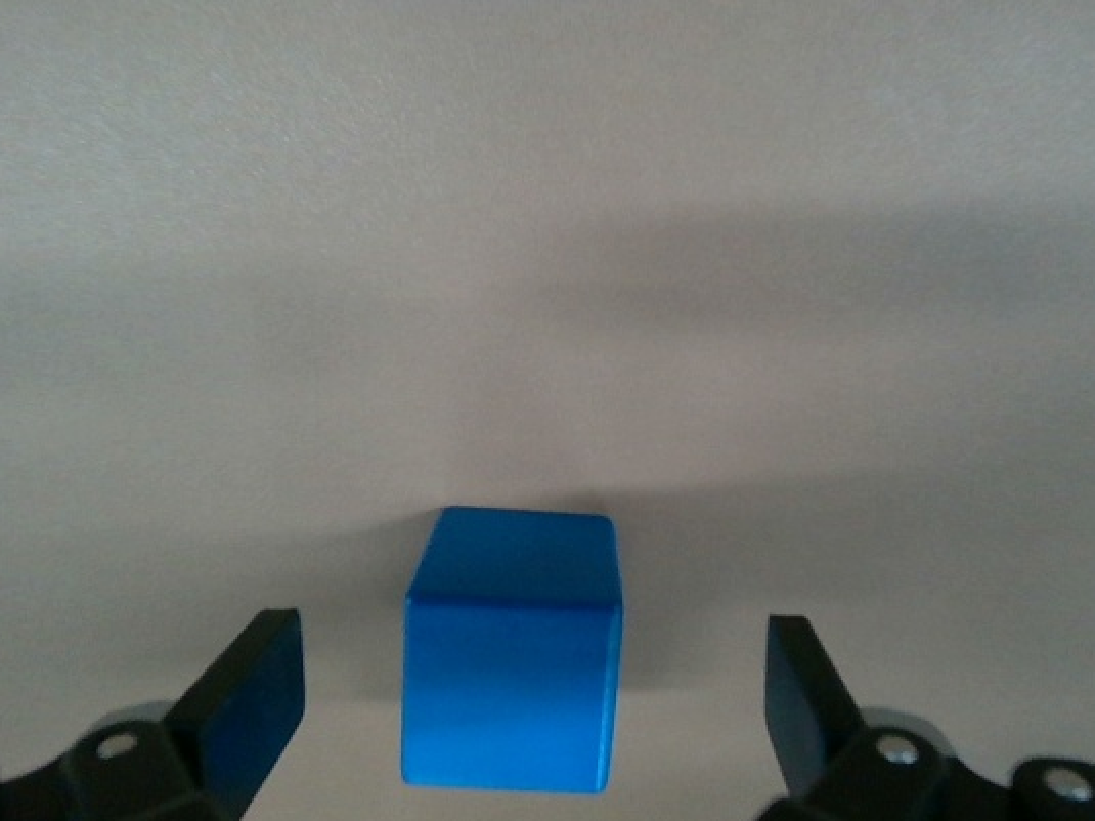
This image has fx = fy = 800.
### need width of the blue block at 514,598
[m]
0.047 m.

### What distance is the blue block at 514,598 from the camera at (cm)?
17.6 cm.

